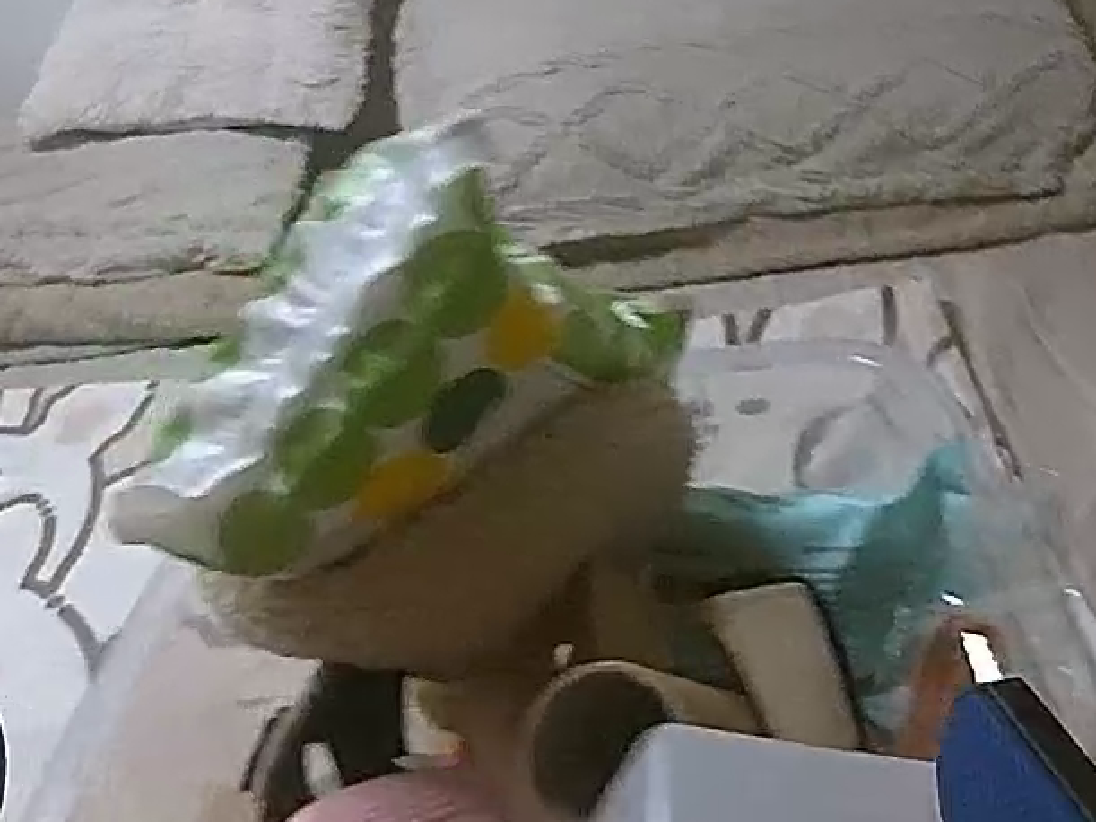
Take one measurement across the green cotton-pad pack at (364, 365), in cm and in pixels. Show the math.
Physical size ~ 7.6 cm
Opposite edges: (288, 231), (439, 495)
Apparent size = sqrt((439 - 288)**2 + (495 - 231)**2) = 304 px
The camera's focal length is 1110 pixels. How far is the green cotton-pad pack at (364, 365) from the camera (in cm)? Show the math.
Depth = focal length * physical size / apparent size = 1110 * 7.6 / 304 = 27.8 cm
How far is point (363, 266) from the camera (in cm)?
25.9
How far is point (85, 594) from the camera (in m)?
0.68
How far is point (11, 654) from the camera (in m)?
0.64
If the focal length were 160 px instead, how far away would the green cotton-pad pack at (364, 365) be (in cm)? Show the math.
Depth = focal length * physical size / apparent size = 160 * 7.6 / 304 = 4.0 cm
